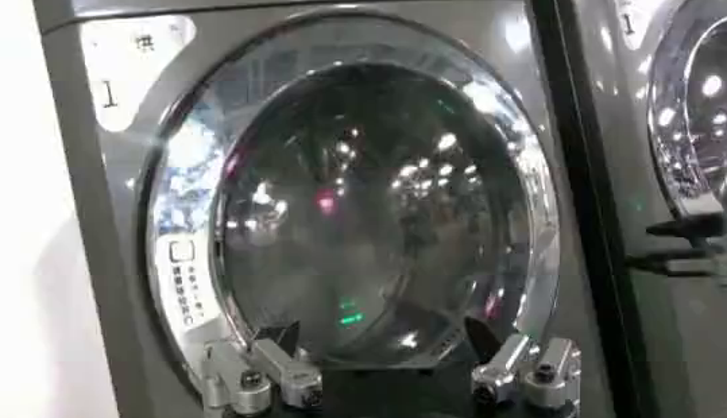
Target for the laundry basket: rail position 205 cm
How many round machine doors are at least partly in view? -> Two round machine doors are at least partly in view.
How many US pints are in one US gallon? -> 8 pints
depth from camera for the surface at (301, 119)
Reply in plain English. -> About 22.5 in.
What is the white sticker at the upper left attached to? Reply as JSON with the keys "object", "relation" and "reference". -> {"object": "white sticker", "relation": "on", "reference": "front of the grey machine"}
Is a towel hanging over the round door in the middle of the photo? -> No, there is no towel hanging over the door.
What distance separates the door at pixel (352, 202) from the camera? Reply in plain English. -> Its depth is about 23.5 in.
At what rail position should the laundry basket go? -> The laundry basket should go at rail position 205 cm.
